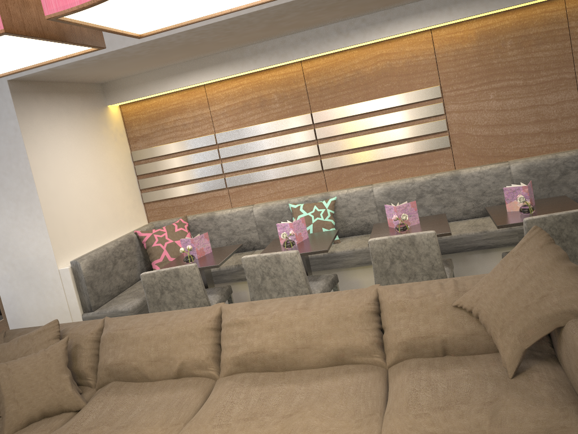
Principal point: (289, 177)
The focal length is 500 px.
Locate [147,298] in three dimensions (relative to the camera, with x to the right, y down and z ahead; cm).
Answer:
(-91, 77, 319)

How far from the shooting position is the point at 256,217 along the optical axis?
435 cm

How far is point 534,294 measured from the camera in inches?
72.2

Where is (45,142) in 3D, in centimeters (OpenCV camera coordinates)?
(-180, -26, 368)

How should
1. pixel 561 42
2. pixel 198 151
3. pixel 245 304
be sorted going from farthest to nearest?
pixel 198 151 → pixel 561 42 → pixel 245 304

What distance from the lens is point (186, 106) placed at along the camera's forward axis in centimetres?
453

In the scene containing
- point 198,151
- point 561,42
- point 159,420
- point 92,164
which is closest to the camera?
point 159,420

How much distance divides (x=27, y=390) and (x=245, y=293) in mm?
2055

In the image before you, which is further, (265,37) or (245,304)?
(265,37)

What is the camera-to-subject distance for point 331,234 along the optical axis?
3.58m

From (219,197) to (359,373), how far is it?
273 centimetres

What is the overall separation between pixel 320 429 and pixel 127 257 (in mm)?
2708

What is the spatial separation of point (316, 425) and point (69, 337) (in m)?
1.50

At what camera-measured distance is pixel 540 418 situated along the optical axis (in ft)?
5.33

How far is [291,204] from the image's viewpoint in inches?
167

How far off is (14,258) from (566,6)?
4476 millimetres

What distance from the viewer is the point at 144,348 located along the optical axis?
245 centimetres

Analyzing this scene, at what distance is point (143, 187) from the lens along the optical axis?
15.6 feet

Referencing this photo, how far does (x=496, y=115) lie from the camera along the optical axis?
12.9 ft

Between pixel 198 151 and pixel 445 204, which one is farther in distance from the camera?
pixel 198 151

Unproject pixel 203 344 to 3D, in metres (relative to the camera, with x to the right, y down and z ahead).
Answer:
(-0.41, 0.81, 2.41)

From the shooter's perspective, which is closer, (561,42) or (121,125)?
(561,42)

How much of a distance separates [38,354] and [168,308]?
89 centimetres
